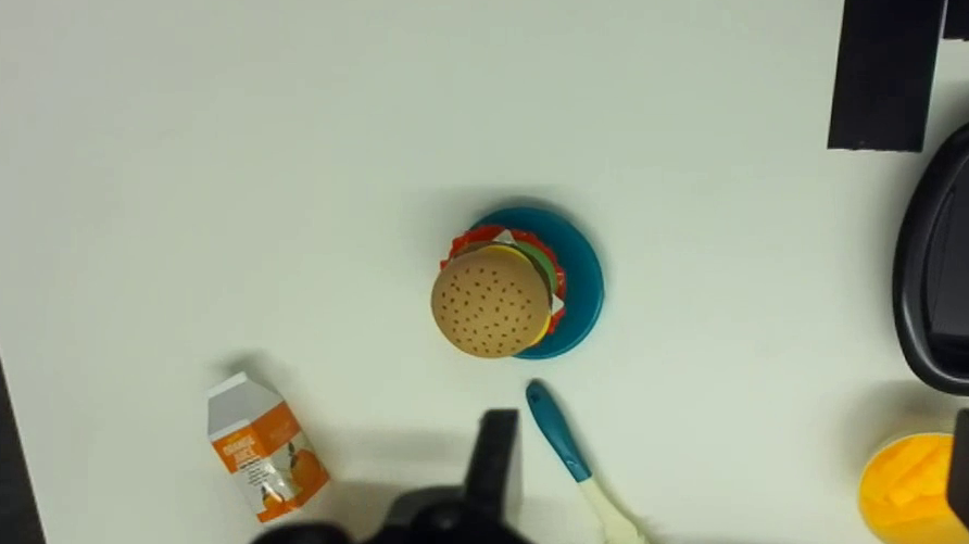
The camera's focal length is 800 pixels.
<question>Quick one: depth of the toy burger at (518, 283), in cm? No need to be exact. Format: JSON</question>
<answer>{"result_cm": 45}</answer>
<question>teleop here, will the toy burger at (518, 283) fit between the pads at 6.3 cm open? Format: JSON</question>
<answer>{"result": false}</answer>
